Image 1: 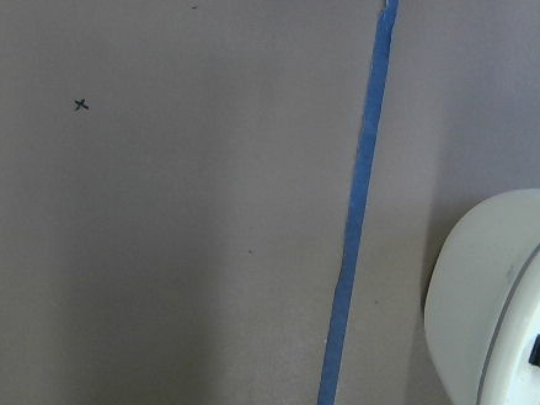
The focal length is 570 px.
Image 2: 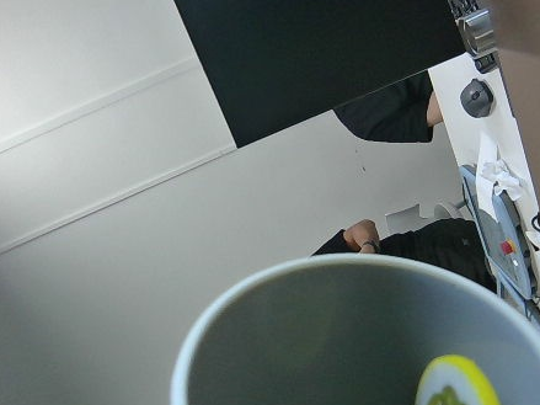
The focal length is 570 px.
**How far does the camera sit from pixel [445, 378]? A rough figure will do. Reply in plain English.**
15 cm, roughly.

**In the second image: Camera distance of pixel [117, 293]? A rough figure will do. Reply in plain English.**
Estimated at 300 cm.

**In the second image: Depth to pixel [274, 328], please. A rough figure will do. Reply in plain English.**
Looks like 15 cm.

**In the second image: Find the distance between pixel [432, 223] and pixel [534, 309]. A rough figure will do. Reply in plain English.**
roughly 73 cm

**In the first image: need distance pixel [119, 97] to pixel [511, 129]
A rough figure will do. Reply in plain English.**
Close to 23 cm.

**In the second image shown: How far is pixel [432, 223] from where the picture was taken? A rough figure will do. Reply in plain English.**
203 cm or so.

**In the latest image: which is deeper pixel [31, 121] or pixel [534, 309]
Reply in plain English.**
Pixel [31, 121] is farther.

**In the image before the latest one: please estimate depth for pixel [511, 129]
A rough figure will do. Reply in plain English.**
It's about 32 cm away.

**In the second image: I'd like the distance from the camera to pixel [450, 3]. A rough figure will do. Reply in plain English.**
Approximately 74 cm.

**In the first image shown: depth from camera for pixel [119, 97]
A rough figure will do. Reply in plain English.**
Around 33 cm.

